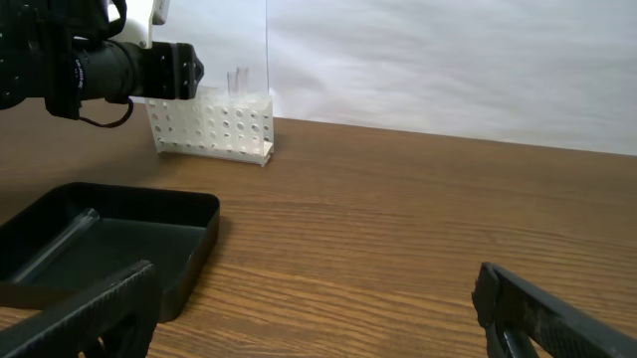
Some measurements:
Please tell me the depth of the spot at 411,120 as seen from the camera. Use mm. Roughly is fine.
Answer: around 619 mm
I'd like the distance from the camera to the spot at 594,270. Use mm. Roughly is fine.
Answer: around 345 mm
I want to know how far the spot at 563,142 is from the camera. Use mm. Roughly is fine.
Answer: around 595 mm
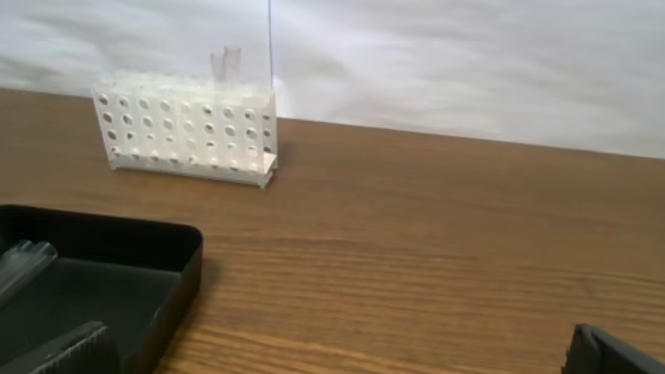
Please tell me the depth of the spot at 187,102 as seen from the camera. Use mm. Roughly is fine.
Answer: around 468 mm
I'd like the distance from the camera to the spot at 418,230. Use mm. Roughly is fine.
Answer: around 439 mm
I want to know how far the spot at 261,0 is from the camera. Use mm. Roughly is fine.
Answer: around 593 mm
